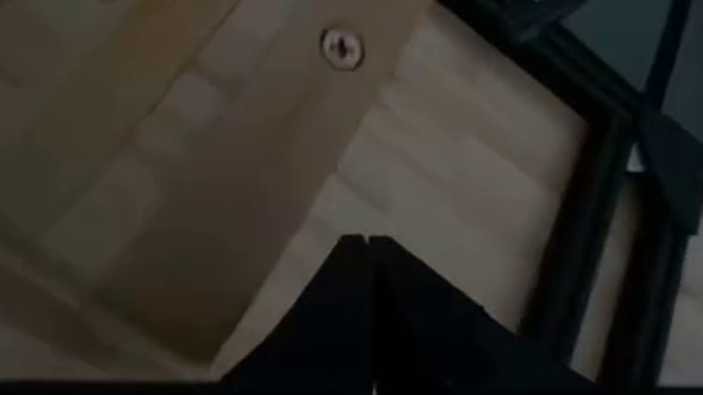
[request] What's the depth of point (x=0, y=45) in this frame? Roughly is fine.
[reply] 23 centimetres, roughly.
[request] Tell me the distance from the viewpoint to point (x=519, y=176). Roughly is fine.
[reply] I'd estimate 33 centimetres.
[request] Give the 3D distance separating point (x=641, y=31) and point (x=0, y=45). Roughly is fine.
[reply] Roughly 188 centimetres.
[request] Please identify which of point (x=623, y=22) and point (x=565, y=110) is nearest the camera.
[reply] Point (x=565, y=110), it seems.
